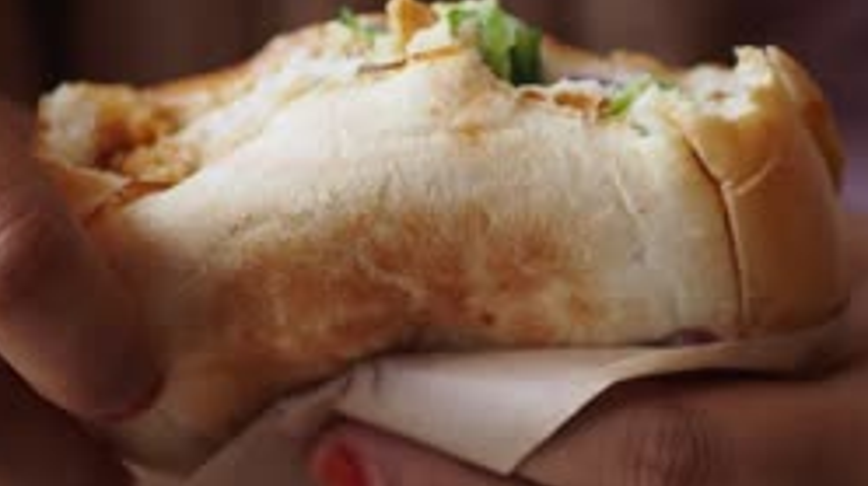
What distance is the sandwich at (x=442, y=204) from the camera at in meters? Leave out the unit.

0.386

